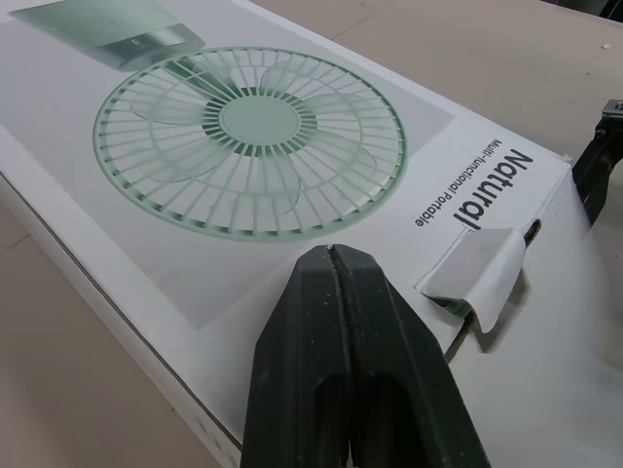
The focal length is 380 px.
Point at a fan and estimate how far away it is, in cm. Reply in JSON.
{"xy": [249, 143], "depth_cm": 13.2}
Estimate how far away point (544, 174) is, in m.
0.141
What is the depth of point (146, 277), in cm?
9.9
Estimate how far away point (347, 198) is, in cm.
12.3
